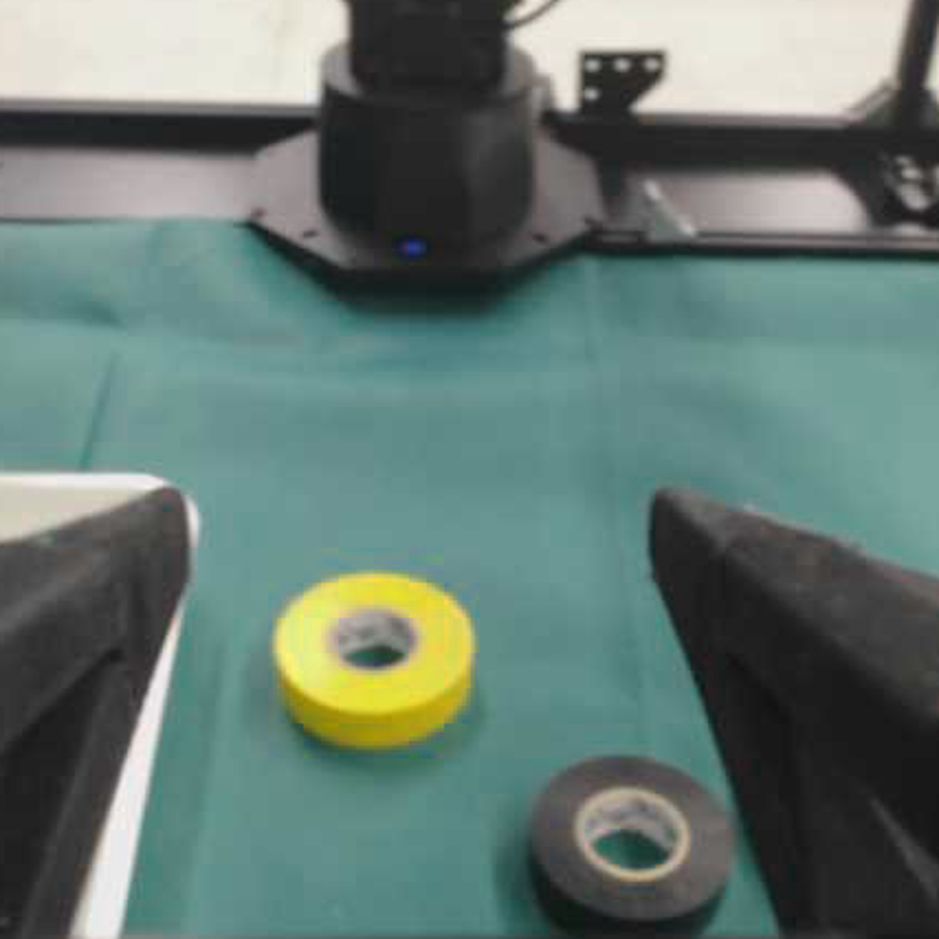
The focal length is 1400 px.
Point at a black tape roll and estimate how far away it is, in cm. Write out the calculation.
Pixel: (592, 801)
Edges: (531, 843), (733, 843)
Span in the image = 733 − 531 = 202 px
Real span ≈ 6.6 cm
Distance = focal length × real span / span in the image = 1400 × 6.6 / 202 = 45.7 cm
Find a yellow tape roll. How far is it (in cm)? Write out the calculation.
Pixel: (372, 652)
Edges: (278, 661), (471, 661)
Span in the image = 471 − 278 = 193 px
Real span ≈ 7.1 cm
Distance = focal length × real span / span in the image = 1400 × 7.1 / 193 = 51.5 cm
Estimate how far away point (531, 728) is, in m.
0.52
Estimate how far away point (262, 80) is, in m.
2.77
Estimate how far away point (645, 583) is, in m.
0.58
